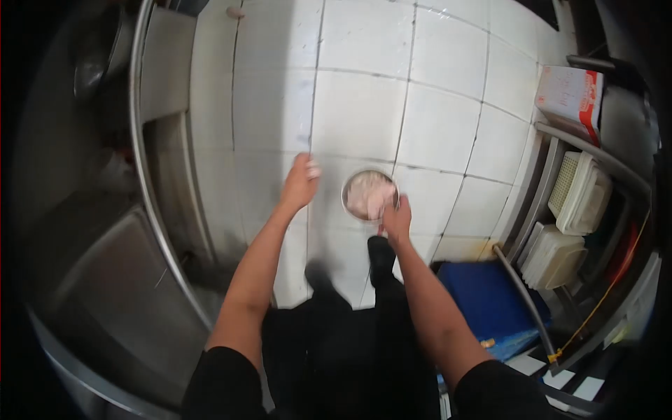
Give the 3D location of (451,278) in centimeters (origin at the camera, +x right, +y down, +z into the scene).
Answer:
(52.1, 35.2, 85.8)

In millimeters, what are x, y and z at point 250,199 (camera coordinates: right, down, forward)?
(-365, -15, 833)

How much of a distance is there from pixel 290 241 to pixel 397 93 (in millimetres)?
749

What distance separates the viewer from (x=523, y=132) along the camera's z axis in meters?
0.63

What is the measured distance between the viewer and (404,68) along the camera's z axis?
1.885ft

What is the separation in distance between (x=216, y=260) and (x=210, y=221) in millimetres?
248

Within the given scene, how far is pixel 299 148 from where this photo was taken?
2.394ft

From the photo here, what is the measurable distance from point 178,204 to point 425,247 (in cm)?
121.4

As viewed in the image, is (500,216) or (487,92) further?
(500,216)

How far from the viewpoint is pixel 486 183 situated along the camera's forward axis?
0.76 m

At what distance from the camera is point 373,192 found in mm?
558

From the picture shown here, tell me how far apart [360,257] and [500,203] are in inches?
27.85

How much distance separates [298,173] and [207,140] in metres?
0.51

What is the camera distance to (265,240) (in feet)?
1.32

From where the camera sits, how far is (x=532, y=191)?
2.277 feet

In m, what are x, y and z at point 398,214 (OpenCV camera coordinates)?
(0.144, 0.030, 0.514)

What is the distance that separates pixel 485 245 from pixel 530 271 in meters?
0.31

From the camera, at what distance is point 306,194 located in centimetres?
49.6

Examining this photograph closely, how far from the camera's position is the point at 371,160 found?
0.74m
